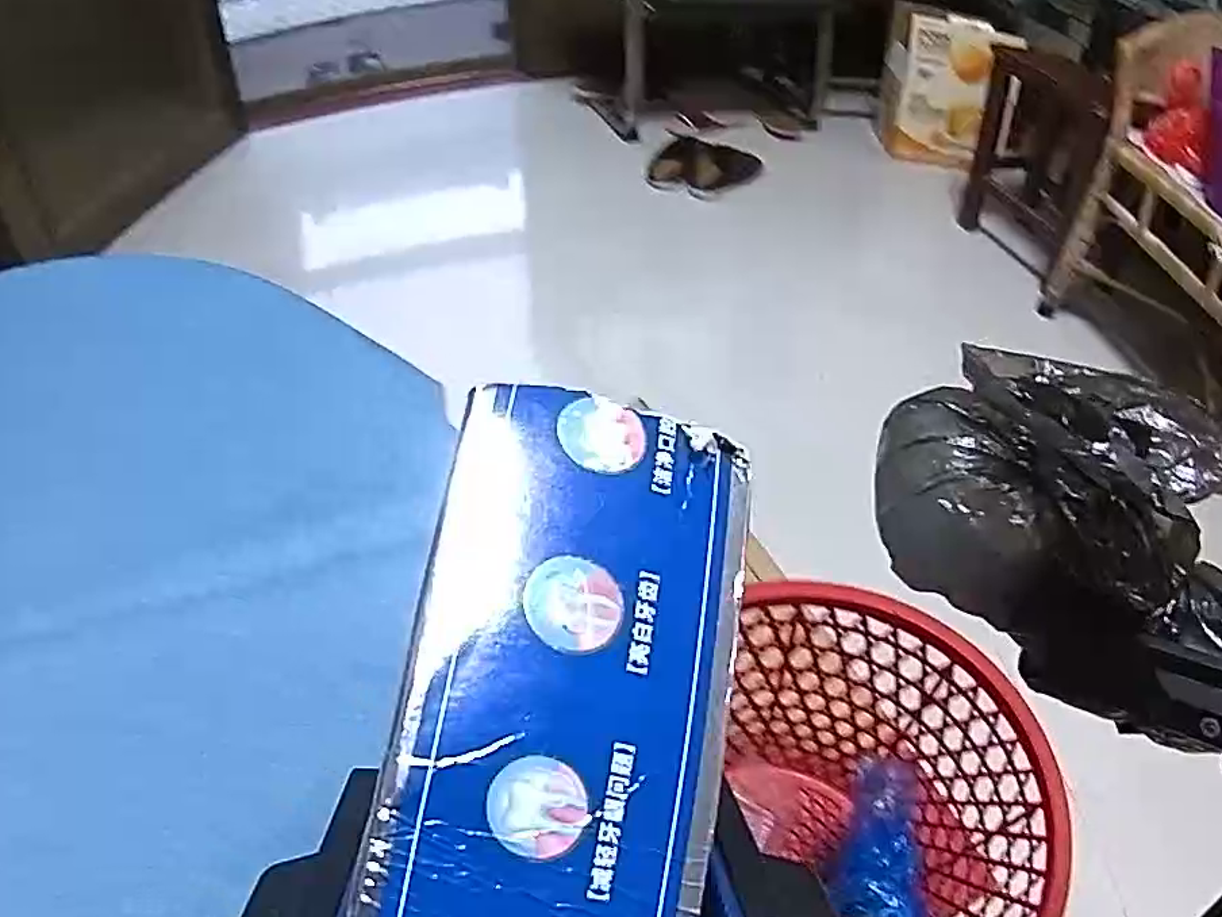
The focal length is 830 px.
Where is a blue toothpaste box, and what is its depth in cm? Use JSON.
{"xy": [526, 900], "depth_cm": 9.2}
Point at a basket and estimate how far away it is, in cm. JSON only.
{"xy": [841, 674], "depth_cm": 40.6}
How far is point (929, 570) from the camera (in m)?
0.16
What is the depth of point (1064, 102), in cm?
119.2
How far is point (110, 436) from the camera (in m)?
0.41
